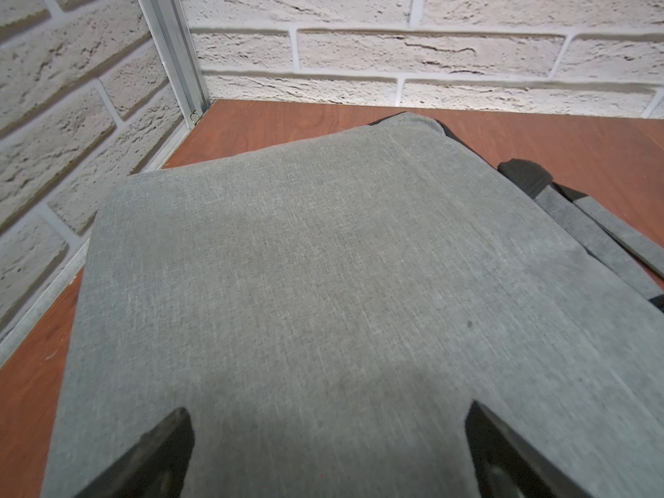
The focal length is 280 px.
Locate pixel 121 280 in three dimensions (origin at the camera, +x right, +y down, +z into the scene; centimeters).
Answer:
(-11.9, 1.7, 15.8)

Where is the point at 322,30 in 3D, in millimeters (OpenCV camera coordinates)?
(-11, -248, 342)

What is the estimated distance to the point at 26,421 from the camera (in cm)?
15.3

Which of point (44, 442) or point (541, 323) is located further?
point (44, 442)

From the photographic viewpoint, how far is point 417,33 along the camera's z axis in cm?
33.0

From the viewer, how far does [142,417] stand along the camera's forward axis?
0.373 ft

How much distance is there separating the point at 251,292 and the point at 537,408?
0.436 ft

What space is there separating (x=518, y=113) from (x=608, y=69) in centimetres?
11.6

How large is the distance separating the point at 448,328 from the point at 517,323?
31mm

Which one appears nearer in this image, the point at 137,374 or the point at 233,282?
the point at 137,374

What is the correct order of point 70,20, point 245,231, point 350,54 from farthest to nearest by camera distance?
point 350,54
point 70,20
point 245,231

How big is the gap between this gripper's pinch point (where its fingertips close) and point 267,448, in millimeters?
33

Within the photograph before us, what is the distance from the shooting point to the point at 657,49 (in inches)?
12.29

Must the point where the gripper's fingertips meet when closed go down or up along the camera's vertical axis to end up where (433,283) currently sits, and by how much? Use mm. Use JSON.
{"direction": "up", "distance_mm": 35}

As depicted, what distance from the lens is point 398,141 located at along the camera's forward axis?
237 mm

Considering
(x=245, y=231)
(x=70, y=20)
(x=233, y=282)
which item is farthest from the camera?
(x=70, y=20)

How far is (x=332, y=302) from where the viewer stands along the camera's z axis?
13.9 centimetres

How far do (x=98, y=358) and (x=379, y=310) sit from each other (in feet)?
0.439

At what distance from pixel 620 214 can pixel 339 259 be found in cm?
24.7

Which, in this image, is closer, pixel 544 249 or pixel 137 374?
pixel 137 374

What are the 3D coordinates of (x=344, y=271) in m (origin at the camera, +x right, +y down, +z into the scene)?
(0.007, 0.012, 0.152)

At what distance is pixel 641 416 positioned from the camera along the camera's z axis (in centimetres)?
10.2

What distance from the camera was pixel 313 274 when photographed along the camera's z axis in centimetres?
15.1

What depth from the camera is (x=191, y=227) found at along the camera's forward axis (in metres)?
0.183

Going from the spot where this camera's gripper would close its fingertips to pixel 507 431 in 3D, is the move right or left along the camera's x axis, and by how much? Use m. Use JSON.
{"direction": "right", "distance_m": 0.047}

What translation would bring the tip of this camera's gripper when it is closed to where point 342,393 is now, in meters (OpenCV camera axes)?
(0.004, 0.005, 0.021)
